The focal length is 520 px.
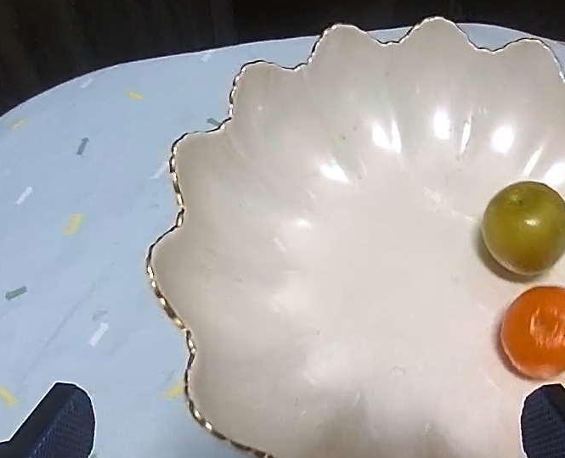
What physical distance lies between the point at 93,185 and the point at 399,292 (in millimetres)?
200

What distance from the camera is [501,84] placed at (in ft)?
0.95

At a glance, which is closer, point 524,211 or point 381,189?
point 524,211

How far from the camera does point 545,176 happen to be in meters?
0.29

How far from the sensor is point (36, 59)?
0.54 meters

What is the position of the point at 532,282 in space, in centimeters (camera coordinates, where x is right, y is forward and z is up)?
(13.7, 26.2, -2.9)

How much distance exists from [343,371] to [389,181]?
0.389ft

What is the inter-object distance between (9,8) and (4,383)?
42.3 cm

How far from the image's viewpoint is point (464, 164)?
11.90 inches

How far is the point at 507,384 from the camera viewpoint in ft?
0.76

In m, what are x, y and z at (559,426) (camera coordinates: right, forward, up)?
(0.052, 0.083, -0.037)

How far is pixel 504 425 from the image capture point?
0.22m

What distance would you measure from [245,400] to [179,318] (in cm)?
4.2

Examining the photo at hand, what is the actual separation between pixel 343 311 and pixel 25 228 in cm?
20.3

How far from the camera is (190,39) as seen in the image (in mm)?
749

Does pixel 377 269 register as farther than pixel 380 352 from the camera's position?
Yes

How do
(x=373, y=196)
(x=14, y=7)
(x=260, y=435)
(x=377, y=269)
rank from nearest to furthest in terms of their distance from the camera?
(x=260, y=435), (x=377, y=269), (x=373, y=196), (x=14, y=7)

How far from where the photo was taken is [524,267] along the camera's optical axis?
0.801 ft

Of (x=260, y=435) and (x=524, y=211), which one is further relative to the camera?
(x=524, y=211)

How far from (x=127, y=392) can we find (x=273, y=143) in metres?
0.15

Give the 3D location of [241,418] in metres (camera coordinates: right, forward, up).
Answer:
(-0.016, 0.189, -0.072)

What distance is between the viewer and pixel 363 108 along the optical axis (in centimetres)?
30.1

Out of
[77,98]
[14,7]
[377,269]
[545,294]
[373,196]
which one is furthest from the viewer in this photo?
[14,7]
